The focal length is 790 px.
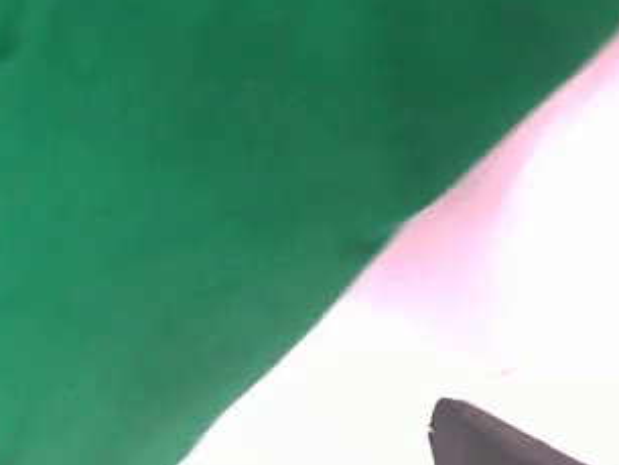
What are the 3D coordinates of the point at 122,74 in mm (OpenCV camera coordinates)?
(-52, -44, 220)

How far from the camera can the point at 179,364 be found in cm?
23.7

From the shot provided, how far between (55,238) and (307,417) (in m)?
0.094

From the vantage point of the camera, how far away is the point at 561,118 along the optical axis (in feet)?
0.687

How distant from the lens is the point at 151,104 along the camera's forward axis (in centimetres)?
22.1

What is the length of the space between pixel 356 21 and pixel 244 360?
10.0cm

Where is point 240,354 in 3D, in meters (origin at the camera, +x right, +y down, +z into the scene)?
(-0.020, 0.036, 0.235)

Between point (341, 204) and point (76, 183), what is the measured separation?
7.7 centimetres

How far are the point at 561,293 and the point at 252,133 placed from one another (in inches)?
3.70

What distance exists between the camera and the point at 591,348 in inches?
8.78

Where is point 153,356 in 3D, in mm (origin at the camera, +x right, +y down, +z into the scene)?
(-48, 38, 237)

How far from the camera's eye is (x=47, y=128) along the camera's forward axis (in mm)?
225

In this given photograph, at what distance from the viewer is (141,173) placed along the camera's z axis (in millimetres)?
225

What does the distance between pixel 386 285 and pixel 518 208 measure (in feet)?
0.131

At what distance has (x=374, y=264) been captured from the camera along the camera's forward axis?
0.732 feet

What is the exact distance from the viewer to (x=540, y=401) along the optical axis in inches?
8.96

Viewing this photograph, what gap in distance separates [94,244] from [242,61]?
6.8 centimetres

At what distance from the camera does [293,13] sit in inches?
8.37
